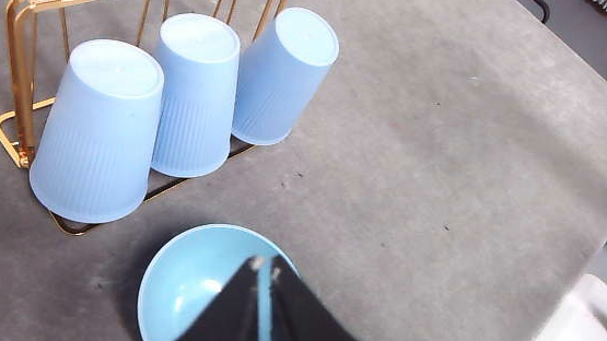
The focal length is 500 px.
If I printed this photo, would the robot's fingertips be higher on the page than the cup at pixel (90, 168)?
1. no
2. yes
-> 1
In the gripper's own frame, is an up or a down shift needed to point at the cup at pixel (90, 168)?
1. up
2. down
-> 2
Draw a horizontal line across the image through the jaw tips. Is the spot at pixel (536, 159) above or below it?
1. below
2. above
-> 2
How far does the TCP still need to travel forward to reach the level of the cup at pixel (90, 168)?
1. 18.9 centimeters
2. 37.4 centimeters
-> 1
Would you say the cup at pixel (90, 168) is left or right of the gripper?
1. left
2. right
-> 1
